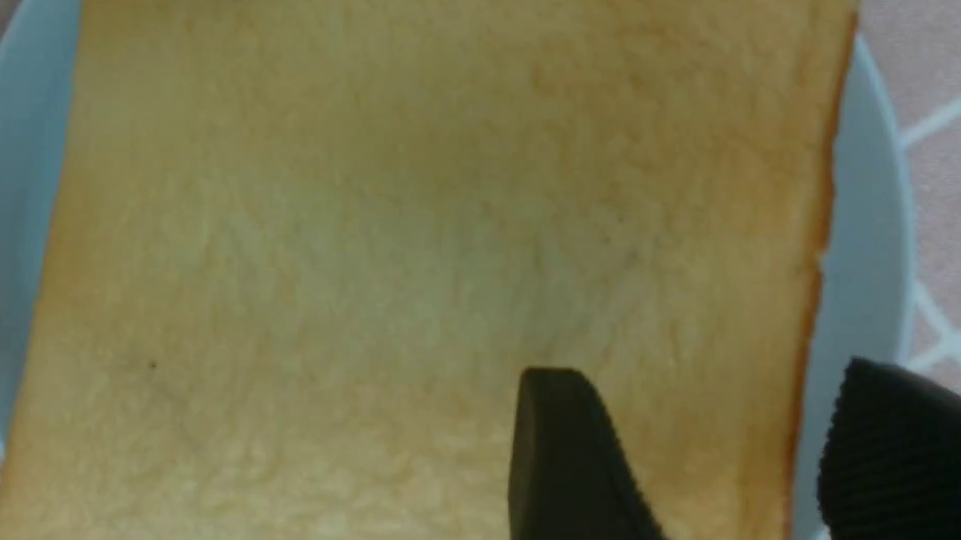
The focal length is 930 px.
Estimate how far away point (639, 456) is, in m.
0.158
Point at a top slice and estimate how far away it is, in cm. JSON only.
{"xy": [406, 184], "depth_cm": 16.7}
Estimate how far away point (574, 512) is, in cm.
8.7
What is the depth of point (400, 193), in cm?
16.7
